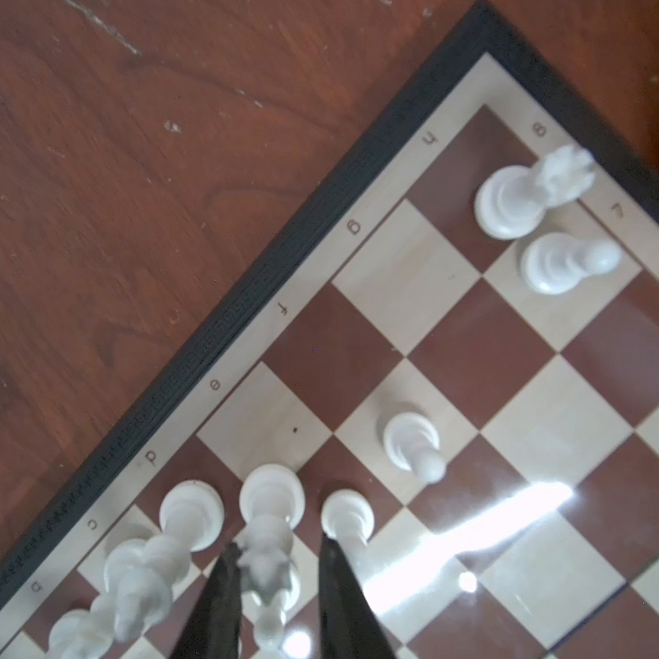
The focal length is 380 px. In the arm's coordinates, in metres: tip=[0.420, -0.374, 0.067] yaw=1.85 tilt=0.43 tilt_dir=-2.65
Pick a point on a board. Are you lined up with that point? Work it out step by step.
Board: pixel (573, 399)
Spot straight below the gripper: (278, 562)
Offset right in the picture ≈ 0.088 m
Offset up in the picture ≈ 0.033 m
Picture right, in the arm's axes = (cos(yaw), sin(yaw)) = (cos(1.85), sin(1.85)) = (-0.276, 0.961)
Picture up, in the arm's axes = (-sin(yaw), cos(yaw)) = (-0.961, -0.276)
Move = offset right * picture right + offset up * picture up = 0.088 * (-0.276, 0.961) + 0.033 * (-0.961, -0.276) = (-0.056, 0.075) m
Goal = tip + move = (0.420, -0.374) + (-0.056, 0.075) = (0.364, -0.299) m
Length of the move = sqrt((-0.056)^2 + 0.075^2) = 0.094 m
Lined up (within 0.02 m)? 0.094 >= 0.02, so no
